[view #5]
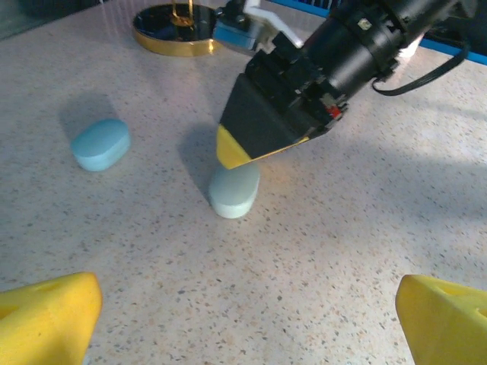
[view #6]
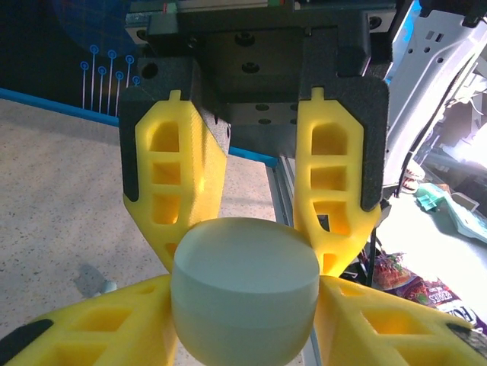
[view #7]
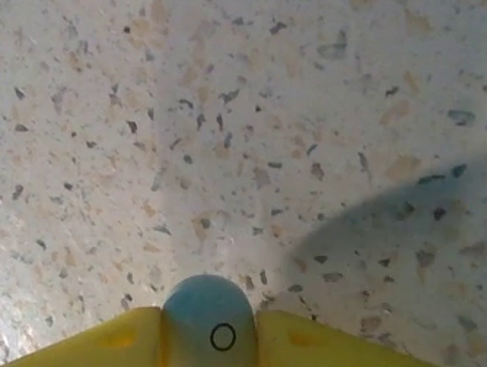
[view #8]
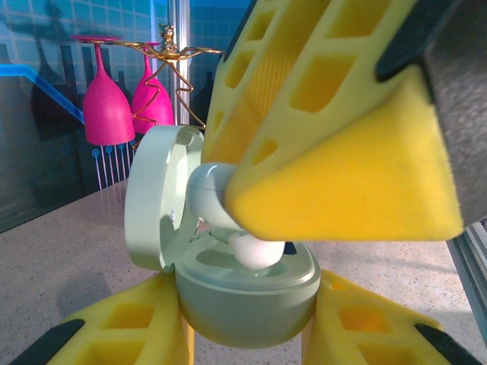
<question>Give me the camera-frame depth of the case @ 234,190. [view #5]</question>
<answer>Its depth is about 10.3 inches.</answer>
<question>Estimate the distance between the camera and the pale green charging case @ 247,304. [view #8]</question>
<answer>2.5 inches or so.</answer>
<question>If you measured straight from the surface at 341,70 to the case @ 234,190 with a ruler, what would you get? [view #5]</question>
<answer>approx 5.0 inches</answer>
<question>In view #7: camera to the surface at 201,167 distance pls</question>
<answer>4.0 inches.</answer>
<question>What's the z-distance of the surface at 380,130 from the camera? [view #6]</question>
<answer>About 3.3 inches from the camera.</answer>
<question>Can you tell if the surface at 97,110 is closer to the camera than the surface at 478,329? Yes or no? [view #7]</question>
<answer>no</answer>
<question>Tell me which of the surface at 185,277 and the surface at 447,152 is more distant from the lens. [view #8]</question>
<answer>That would be the surface at 185,277.</answer>
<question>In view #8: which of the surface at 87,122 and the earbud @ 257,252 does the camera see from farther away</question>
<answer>I'd go with the surface at 87,122.</answer>
